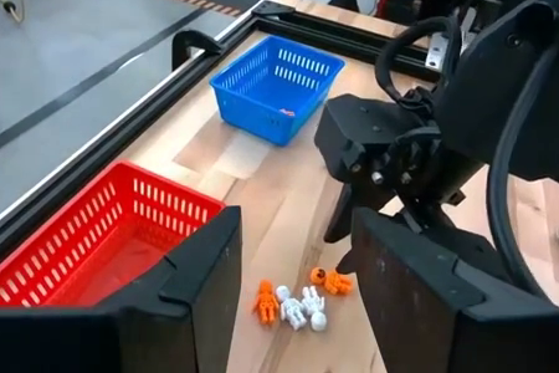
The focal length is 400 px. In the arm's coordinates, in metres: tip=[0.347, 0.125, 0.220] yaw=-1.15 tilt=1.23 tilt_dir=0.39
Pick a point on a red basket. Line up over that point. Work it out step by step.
Red basket: pixel (97, 243)
Where the gripper would land: below the picture
Gap right in the picture ≈ -0.133 m
Gap up in the picture ≈ 0.144 m
Picture right, in the arm's axes = (cos(yaw), sin(yaw)) = (cos(-1.15), sin(-1.15)) = (0.408, -0.913)
Picture up, in the arm's axes = (-sin(yaw), cos(yaw)) = (0.913, 0.408)
Move = gap right * picture right + gap up * picture up = -0.133 * (0.408, -0.913) + 0.144 * (0.913, 0.408) = (0.077, 0.180) m
Target = tip + move = (0.347, 0.125) + (0.077, 0.180) = (0.424, 0.305) m
Distance to move = sqrt(0.077^2 + 0.180^2) = 0.196 m
Lined up before moving (within 0.02 m)? 0.196 >= 0.02, so no
